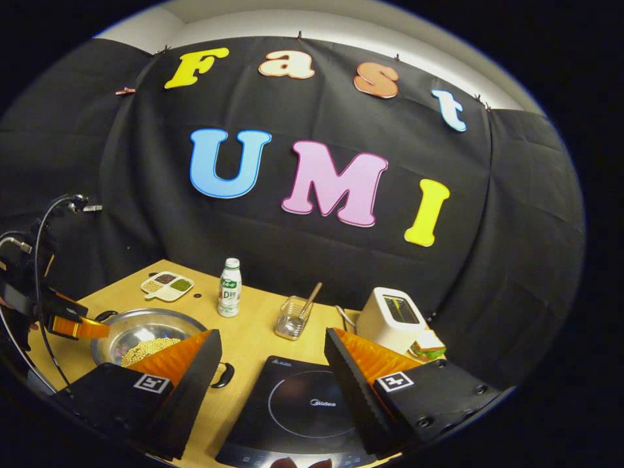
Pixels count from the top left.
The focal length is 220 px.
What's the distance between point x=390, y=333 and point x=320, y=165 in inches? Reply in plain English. About 28.1 inches.
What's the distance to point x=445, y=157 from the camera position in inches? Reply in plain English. I'd estimate 32.8 inches.
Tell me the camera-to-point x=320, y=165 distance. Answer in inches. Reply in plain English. Depth: 32.1 inches.
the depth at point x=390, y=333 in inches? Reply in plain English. Somewhere near 19.0 inches.
